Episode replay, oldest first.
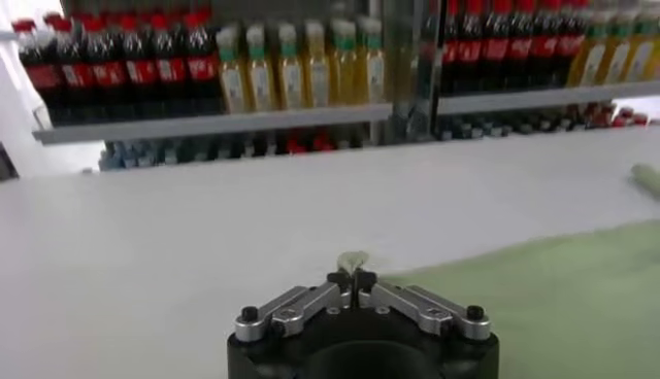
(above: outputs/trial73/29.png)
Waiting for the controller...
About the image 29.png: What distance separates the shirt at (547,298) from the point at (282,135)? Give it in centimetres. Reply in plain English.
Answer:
Close to 92.3 centimeters.
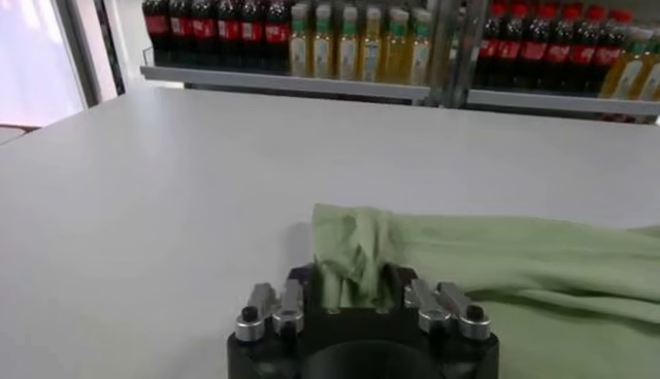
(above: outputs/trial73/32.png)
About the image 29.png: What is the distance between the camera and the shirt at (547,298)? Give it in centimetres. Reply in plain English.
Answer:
Depth: 22.5 centimeters.
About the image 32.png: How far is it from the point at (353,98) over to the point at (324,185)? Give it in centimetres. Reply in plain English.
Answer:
About 91.6 centimeters, straight-line.
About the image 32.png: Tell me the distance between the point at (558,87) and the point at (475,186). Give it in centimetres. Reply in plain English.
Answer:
Roughly 90.9 centimeters in a straight line.
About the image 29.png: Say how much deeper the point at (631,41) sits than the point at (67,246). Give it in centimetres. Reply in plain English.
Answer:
That's about 63.4 centimeters.
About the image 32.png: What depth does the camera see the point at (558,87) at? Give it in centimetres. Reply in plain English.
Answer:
Depth: 102.8 centimeters.
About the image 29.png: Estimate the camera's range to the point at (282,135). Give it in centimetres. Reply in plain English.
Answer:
The camera is 106.2 centimeters from the point at (282,135).
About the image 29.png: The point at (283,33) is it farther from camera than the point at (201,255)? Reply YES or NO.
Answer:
YES
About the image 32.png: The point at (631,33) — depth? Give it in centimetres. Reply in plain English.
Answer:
It's 97.1 centimeters away.
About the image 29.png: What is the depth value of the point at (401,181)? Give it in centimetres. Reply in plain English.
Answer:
The point at (401,181) sits about 37.1 centimeters away.
